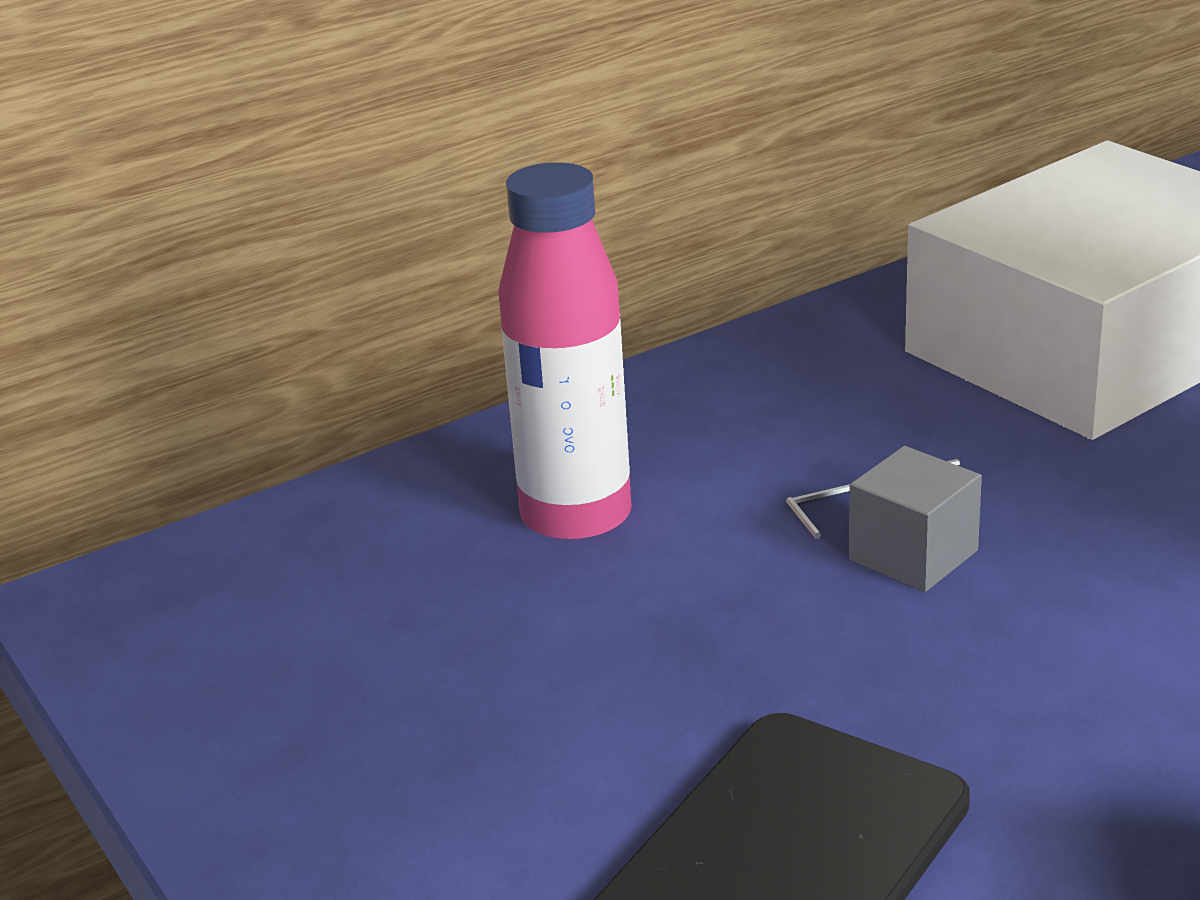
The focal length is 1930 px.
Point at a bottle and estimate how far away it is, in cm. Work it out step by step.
Location: (563, 357)
Edges: (549, 163), (575, 538)
Span in the image = sqrt((575 - 549)^2 + (538 - 163)^2) = 376 px
True span ≈ 13.9 cm
Distance from the camera = focal length * true span / span in the image = 1930 * 13.9 / 376 = 71.3 cm
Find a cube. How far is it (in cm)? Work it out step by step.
Location: (914, 517)
Edges: (849, 494), (977, 542)
Span in the image = sqrt((977 - 849)^2 + (542 - 494)^2) = 137 px
True span ≈ 5.1 cm
Distance from the camera = focal length * true span / span in the image = 1930 * 5.1 / 137 = 71.8 cm
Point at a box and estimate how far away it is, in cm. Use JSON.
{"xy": [1066, 288], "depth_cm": 73.3}
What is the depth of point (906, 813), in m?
0.566
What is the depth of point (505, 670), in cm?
65.0
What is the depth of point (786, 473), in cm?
74.5
